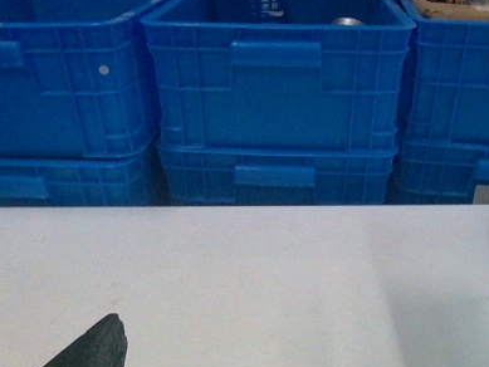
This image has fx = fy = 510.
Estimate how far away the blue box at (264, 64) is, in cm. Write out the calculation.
Actual size ≈ 28.6 cm
Edges: (156, 64), (401, 64)
Apparent size = 401 − 156 = 245 px
Distance = focal length × actual size / apparent size = 510 × 28.6 / 245 = 59.5 cm
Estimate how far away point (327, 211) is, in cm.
61.7
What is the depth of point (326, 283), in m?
0.50
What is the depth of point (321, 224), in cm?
59.2
